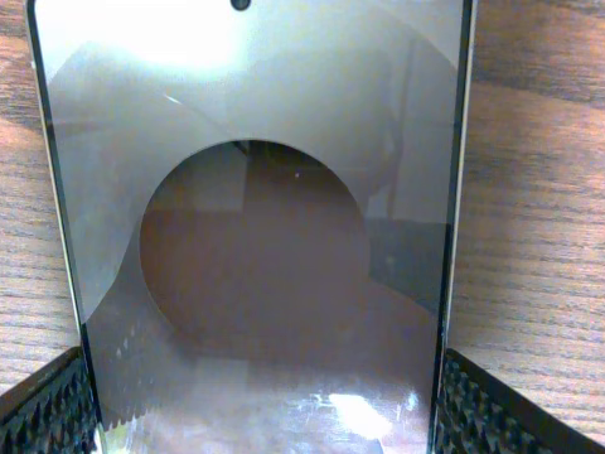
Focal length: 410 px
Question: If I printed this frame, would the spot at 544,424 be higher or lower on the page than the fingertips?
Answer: lower

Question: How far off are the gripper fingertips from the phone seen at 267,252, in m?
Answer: 0.030 meters

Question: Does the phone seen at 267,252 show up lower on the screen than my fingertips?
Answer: no

